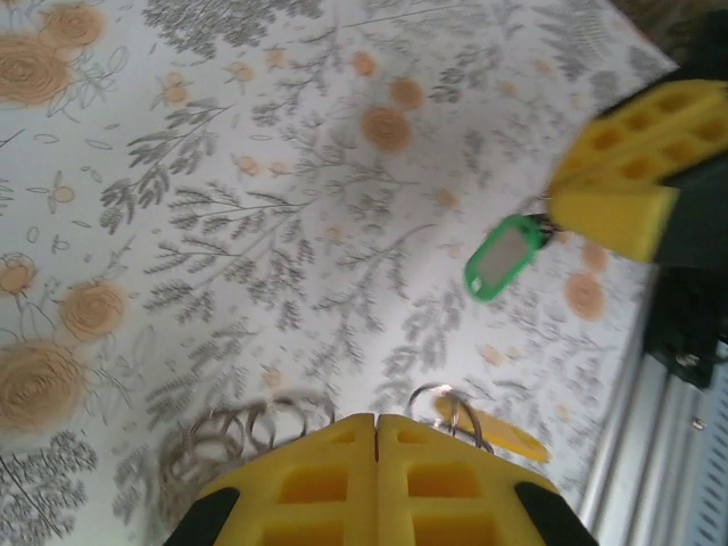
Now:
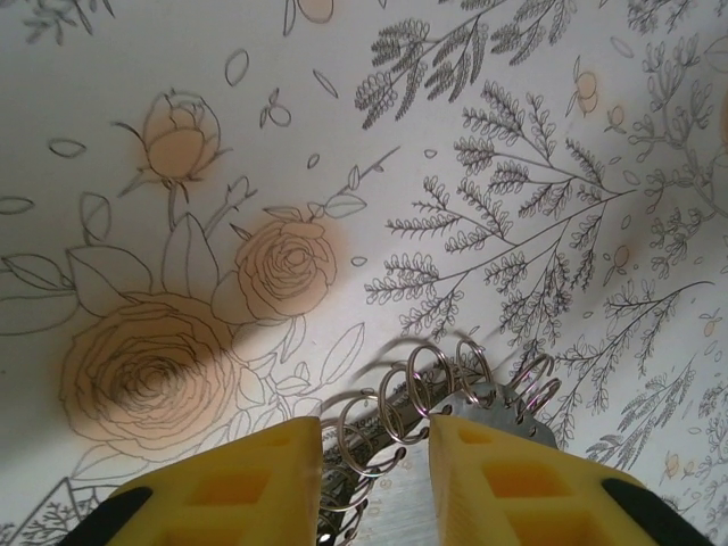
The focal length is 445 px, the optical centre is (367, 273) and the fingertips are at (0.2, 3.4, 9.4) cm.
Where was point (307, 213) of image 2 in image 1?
[94, 282]
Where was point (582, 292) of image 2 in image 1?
[312, 264]
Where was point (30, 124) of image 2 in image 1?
out of view
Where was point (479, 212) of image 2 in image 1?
[203, 247]
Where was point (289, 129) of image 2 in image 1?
[69, 249]
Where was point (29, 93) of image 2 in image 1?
out of view
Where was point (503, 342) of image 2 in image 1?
[260, 310]
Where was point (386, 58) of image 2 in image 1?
[110, 201]
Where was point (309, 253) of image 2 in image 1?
[102, 300]
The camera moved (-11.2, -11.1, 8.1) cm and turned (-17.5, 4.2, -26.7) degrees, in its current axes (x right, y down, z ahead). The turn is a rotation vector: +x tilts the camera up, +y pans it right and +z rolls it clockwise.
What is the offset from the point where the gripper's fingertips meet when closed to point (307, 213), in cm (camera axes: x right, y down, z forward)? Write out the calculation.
Same point in image 1: (94, 282)
Lens distortion: small
Corrected for the turn = (94, 282) rotated by (17.5, -4.2, 26.7) degrees = (83, -9)
Shift in x = 83 - 307 = -224 px
Pixels from centre = 83 - 367 = -284 px
Depth = (focal length · move right - pixels from centre · move ahead) / shift = (445 · (-11.2) - (-284) · 8.1) / (-224) = (-4984 - (-2300.4)) / (-224) = -2683.6 / (-224) = 12.0 cm
Right of the camera = (x - centre x) · depth / focal length = (307 - 367) · 12.0 / 445 = -1.6 cm
Down from the camera = (y - centre y) · depth / focal length = (213 - 273) · 12.0 / 445 = -1.6 cm
From the fingertips = (right, down, depth) - fingertips = (-1.6, -1.6, 12.0) - (0.2, 3.4, 9.4) = (-1.8, -5.0, 2.6) cm
Would the fingertips close on that exact spot? no
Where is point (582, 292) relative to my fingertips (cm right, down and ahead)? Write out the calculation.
Same point in image 1: (312, 264)
Lens distortion: small
Corrected for the turn = (312, 264) rotated by (17.5, -4.2, 26.7) degrees = (319, 93)
Shift in x = 319 - 582 = -263 px
Pixels from centre = 319 - 367 = -48 px
Depth = (focal length · move right - pixels from centre · move ahead) / shift = (445 · (-11.2) - (-48) · 8.1) / (-263) = (-4984 - (-388.8)) / (-263) = -4595.2 / (-263) = 17.5 cm
Right of the camera = (x - centre x) · depth / focal length = (582 - 367) · 17.5 / 445 = 8.5 cm
Down from the camera = (y - centre y) · depth / focal length = (292 - 273) · 17.5 / 445 = 0.7 cm
From the fingertips = (right, down, depth) - fingertips = (8.5, 0.7, 17.5) - (0.2, 3.4, 9.4) = (8.3, -2.7, 8.1) cm
Would the fingertips close on that exact spot? no
